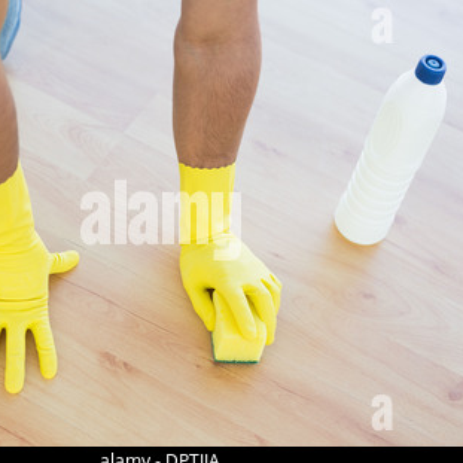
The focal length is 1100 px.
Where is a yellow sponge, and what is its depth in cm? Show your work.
Pixel: (232, 337)
Opposite edges: (213, 295), (255, 362)
Size in pixels = sqrt((255 - 213)**2 + (362 - 295)**2) = 79 px
Physical size ~ 9.0 cm
Depth = focal length * physical size / size in pixels = 1100 * 9.0 / 79 = 125.3 cm
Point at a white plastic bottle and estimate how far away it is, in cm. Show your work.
Pixel: (393, 152)
Opposite edges: (353, 241), (436, 57)
Size in pixels = sqrt((436 - 353)**2 + (241 - 57)**2) = 202 px
Physical size ~ 23.7 cm
Depth = focal length * physical size / size in pixels = 1100 * 23.7 / 202 = 129.1 cm
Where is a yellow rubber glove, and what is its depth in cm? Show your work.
Pixel: (6, 282)
Opposite edges: (12, 392), (18, 165)
Size in pixels = sqrt((18 - 12)**2 + (392 - 165)**2) = 227 px
Physical size ~ 25.9 cm
Depth = focal length * physical size / size in pixels = 1100 * 25.9 / 227 = 125.5 cm
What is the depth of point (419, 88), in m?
1.227
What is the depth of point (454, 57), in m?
1.605
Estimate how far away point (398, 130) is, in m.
1.260
